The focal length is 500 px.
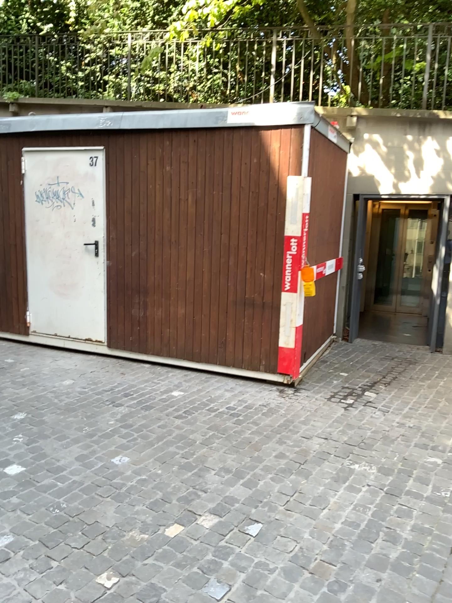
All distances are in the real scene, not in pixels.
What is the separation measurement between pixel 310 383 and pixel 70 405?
215cm

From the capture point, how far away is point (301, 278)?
14.3 ft

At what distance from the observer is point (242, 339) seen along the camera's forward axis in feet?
15.5

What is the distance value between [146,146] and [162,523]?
352 cm

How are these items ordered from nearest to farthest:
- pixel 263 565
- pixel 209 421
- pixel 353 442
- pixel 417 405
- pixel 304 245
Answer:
1. pixel 263 565
2. pixel 353 442
3. pixel 209 421
4. pixel 417 405
5. pixel 304 245

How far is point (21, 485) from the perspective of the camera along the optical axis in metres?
2.81

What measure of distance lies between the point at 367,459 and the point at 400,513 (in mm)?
602

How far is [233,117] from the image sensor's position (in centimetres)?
443

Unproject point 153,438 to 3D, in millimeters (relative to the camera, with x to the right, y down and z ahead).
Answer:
(-508, 951, 3455)

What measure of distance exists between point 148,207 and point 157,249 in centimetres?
42

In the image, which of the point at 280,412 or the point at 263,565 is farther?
the point at 280,412

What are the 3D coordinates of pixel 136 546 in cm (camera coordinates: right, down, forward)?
(-42, 115, 234)

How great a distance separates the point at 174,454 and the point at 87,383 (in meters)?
1.55

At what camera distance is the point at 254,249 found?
453 centimetres

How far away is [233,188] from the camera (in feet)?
14.9

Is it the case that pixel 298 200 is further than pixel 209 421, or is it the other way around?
pixel 298 200

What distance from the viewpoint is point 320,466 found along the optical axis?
3.15 metres

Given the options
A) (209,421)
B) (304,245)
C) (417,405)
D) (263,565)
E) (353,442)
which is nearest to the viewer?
(263,565)

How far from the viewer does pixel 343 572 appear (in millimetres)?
2213

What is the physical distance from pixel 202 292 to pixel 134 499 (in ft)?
7.85

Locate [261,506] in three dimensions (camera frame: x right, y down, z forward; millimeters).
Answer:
(184, 1107, 2691)

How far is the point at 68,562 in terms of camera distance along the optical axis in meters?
2.22

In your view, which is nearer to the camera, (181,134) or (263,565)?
(263,565)
